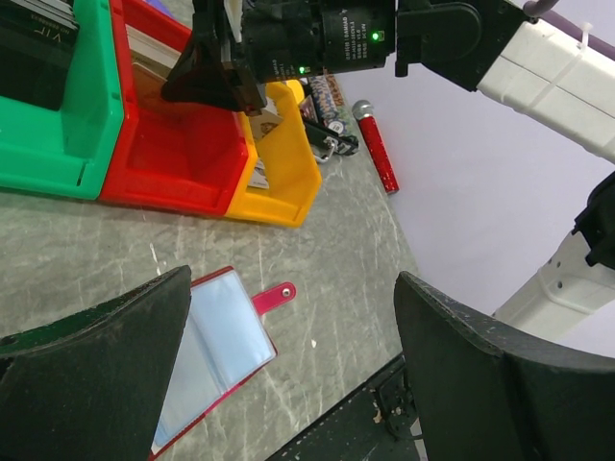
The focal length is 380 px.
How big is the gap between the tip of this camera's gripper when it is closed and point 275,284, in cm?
29.2

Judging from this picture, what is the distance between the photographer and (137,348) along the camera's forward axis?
0.103 metres

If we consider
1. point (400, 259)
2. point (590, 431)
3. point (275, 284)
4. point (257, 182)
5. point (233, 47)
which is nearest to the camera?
point (590, 431)

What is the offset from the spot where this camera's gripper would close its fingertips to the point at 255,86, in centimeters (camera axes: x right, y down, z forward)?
(-3.5, -13.4, 14.9)

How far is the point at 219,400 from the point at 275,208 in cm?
20.4

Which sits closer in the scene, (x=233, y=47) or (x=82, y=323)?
(x=82, y=323)

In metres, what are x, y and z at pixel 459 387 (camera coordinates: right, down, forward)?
(0.035, 0.035, 0.085)

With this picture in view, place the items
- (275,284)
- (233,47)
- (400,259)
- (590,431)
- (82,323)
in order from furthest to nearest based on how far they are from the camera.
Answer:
(400,259), (275,284), (233,47), (82,323), (590,431)

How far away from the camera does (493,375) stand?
0.070m

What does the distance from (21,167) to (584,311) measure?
49.6 centimetres

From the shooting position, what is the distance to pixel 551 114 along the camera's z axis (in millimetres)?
280

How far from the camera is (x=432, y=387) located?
10.3cm

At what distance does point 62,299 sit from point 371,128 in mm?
739

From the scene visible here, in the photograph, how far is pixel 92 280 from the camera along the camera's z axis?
28.2cm

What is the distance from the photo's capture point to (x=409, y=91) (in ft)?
2.733

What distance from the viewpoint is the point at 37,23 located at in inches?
10.98

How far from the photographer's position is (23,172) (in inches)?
9.48

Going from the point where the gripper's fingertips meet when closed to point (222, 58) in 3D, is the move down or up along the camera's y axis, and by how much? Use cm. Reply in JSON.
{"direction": "up", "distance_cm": 13.9}

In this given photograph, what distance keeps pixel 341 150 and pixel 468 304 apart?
16.51 inches

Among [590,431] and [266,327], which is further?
[266,327]

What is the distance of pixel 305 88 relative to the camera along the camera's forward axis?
26.30 inches

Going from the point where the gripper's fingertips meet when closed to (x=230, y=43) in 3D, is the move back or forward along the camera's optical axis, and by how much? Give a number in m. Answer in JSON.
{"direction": "forward", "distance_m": 0.112}

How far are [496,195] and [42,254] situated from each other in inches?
29.22

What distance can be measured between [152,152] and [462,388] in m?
0.361

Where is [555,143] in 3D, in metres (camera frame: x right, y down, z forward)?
(0.454, -0.163, 0.676)

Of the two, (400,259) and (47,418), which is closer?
(47,418)

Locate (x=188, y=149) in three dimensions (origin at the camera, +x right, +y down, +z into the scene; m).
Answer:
(-0.126, -0.090, 0.403)
